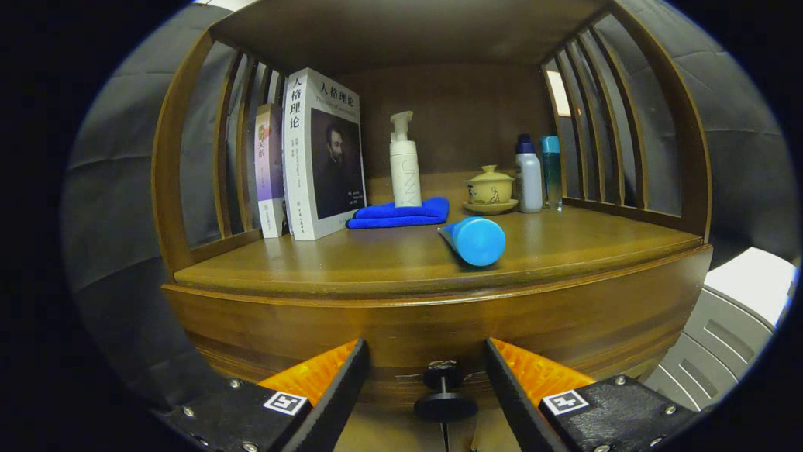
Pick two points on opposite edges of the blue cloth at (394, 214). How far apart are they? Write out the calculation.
Actual size: about 13.5 cm
Opposite edges: (351, 219), (448, 209)
Size in the image = sqrt((448 - 351)^2 + (219 - 209)^2) = 98 px
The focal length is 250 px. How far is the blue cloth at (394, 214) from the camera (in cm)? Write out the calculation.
Depth = focal length * actual size / size in the image = 250 * 13.5 / 98 = 34.4 cm
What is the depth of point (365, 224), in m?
0.335
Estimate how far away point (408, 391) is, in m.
0.146
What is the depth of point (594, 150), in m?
0.315
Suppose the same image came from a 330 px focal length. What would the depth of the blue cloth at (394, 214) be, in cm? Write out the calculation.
Depth = focal length * actual size / size in the image = 330 * 13.5 / 98 = 45.5 cm
